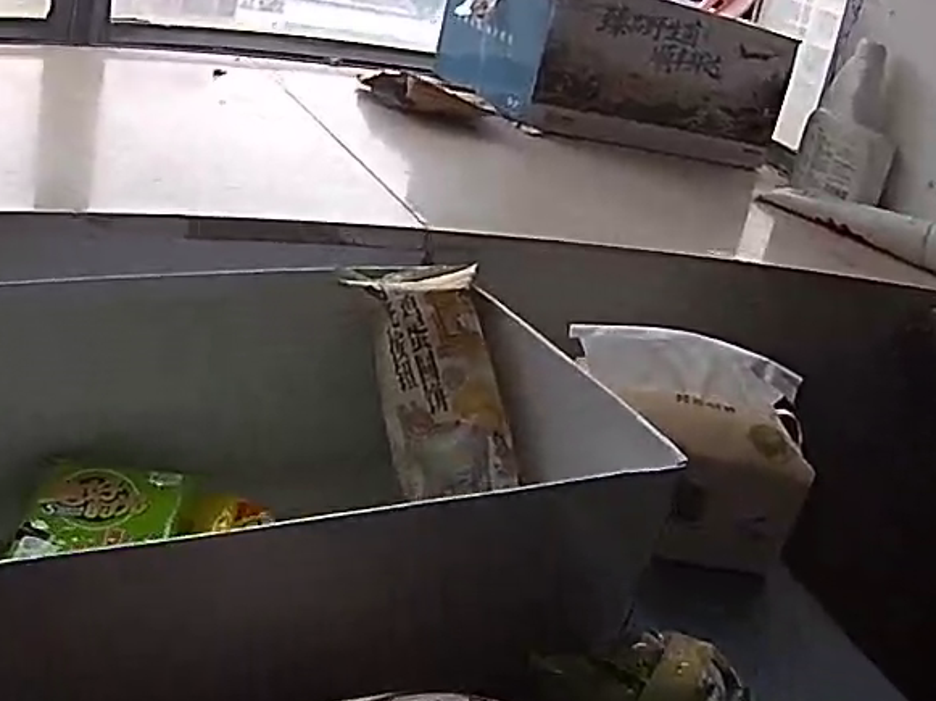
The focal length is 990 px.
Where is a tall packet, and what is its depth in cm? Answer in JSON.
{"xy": [447, 395], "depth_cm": 47.9}
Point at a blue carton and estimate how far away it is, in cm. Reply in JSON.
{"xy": [616, 57], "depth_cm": 86.6}
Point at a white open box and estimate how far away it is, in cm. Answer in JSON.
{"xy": [310, 589], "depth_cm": 33.3}
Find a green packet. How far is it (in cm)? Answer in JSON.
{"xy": [92, 503], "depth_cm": 44.3}
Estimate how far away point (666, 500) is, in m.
0.404
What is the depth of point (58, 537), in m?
0.419
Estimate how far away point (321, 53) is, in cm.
102.8
